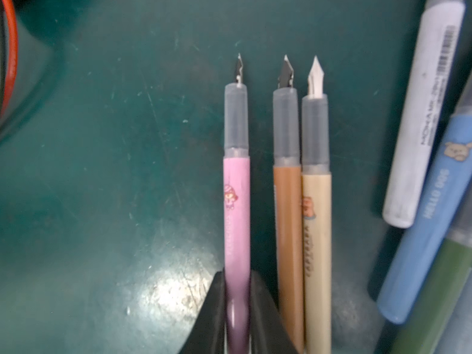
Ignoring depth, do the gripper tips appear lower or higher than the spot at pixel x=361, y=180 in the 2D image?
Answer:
Lower
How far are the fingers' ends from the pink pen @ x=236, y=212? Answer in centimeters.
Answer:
Roughly 3.5 centimeters
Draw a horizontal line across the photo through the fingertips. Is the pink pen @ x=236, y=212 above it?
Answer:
Yes
